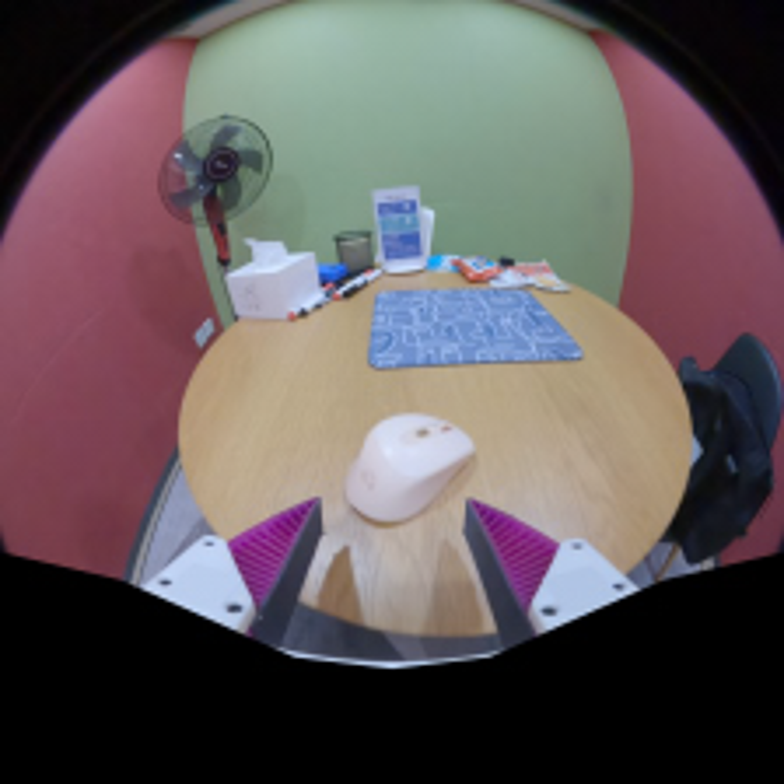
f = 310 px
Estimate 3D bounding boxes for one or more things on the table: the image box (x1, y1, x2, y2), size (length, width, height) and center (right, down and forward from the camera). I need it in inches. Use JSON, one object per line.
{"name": "white computer mouse", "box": [346, 413, 476, 522], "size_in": [4.0, 2.4, 1.7], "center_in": [0.5, 2.3, 9.3]}

